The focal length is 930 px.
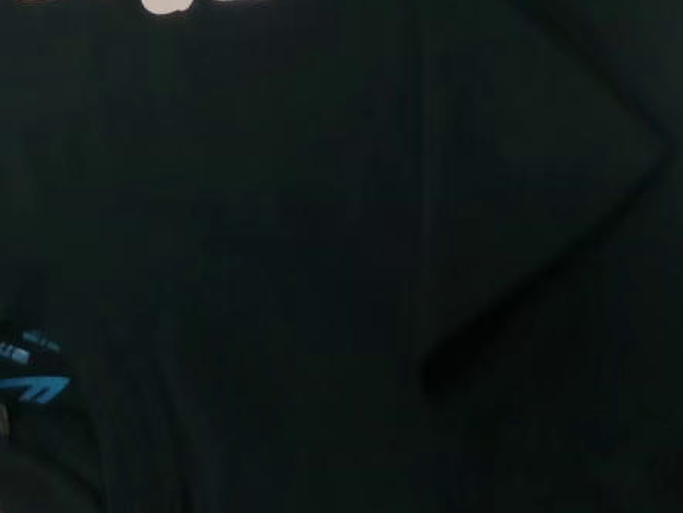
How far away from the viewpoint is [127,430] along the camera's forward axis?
0.996 ft

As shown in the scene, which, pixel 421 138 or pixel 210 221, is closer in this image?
pixel 421 138

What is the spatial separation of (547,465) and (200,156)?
152mm

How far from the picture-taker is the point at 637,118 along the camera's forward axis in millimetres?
212

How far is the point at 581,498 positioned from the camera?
0.211m

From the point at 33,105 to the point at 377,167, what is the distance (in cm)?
17.2

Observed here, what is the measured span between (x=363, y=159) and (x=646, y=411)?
0.104 m

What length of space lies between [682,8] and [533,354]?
0.286 ft

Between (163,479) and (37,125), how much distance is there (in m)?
0.152

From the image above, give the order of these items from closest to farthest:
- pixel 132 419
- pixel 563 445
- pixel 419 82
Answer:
pixel 563 445, pixel 419 82, pixel 132 419

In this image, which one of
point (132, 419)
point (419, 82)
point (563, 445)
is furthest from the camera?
point (132, 419)

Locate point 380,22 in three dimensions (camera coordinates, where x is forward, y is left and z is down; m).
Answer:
(0.267, -0.011, -0.067)

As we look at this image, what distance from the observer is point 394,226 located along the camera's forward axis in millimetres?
251

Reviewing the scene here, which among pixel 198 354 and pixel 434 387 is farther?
pixel 198 354

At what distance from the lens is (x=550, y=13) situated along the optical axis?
232mm

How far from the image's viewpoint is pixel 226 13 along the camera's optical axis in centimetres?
30.8

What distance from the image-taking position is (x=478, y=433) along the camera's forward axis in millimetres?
227

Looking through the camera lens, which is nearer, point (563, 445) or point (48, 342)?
point (563, 445)

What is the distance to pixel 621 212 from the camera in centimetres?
21.1

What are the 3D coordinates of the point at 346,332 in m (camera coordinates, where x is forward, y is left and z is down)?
(0.255, -0.001, 0.021)

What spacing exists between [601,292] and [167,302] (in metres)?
0.146

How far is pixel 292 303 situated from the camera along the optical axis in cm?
27.0

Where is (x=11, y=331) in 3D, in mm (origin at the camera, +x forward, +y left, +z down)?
(351, 119, 27)
